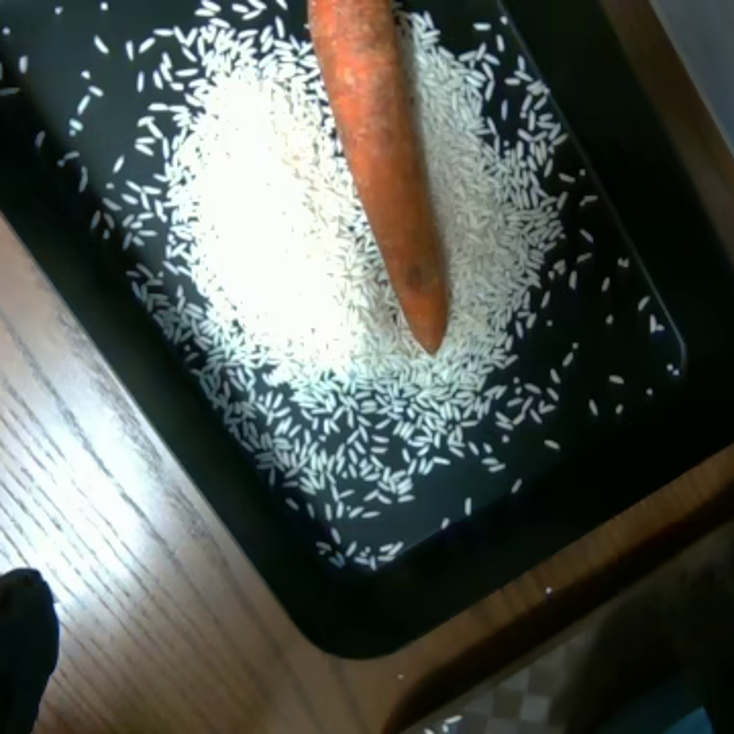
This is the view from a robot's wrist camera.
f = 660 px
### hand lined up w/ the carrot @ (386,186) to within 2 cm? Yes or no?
No

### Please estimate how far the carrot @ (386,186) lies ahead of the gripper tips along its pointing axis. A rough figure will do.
Something like 15 cm.

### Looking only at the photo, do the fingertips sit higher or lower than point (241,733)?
In the photo, the fingertips appear higher than point (241,733).

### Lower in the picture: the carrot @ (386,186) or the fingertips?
In the picture, the fingertips appear lower than the carrot @ (386,186).

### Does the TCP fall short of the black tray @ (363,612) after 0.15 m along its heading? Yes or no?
No

